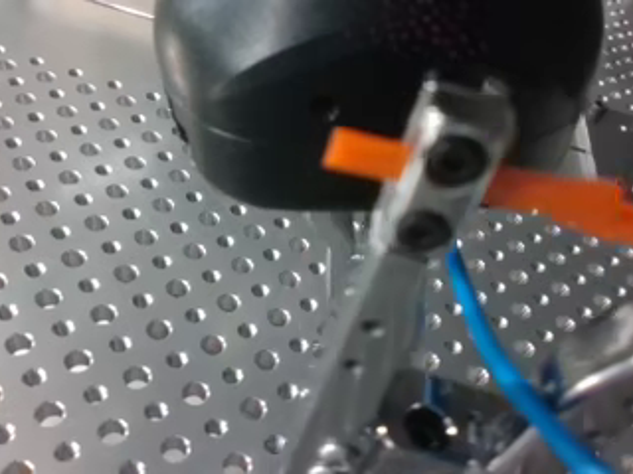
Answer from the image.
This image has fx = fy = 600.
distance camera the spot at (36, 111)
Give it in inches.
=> Looks like 10.9 in.
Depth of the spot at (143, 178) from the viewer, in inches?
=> About 10.3 in from the camera.
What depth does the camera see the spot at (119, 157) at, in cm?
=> That's 26.9 cm.
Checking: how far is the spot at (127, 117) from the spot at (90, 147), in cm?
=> About 2.7 cm.
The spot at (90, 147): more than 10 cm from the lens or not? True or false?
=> true
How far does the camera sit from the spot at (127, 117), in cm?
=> Estimated at 28.8 cm.
